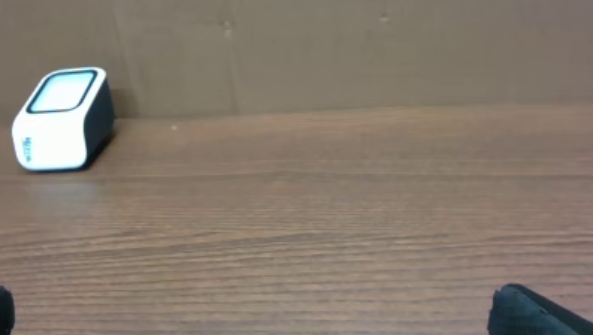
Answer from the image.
Q: Let me know the depth of point (x=232, y=260). No need to be exact.
A: 15 inches
Q: Let me know the depth of point (x=163, y=81). No need to be exact.
A: 25 inches
Q: Let me know the depth of point (x=199, y=47). No need to be exact.
A: 24 inches
Q: Let me know the depth of point (x=277, y=231). No need to be exact.
A: 17 inches
Q: Let me know the depth of point (x=218, y=74). No need to be exact.
A: 25 inches
